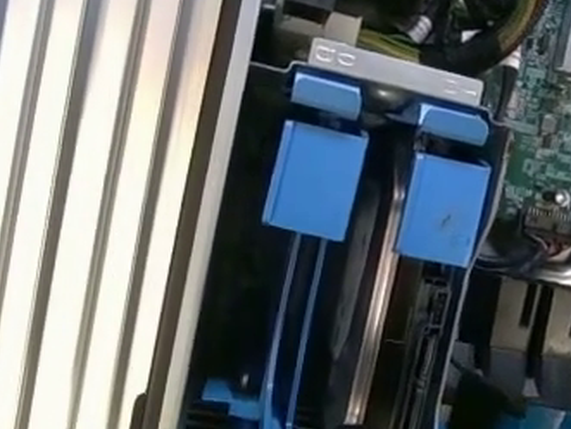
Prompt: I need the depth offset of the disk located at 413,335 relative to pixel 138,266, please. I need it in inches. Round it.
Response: -6

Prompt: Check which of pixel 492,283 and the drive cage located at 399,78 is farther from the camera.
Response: pixel 492,283

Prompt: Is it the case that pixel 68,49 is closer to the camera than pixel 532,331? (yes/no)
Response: no

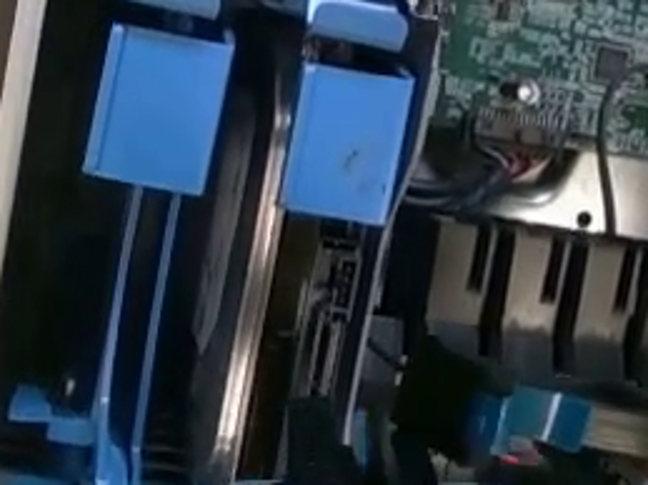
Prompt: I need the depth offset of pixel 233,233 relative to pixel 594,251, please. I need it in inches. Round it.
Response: -3

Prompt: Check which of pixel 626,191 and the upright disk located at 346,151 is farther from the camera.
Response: pixel 626,191

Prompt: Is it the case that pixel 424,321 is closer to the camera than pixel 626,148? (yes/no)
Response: yes

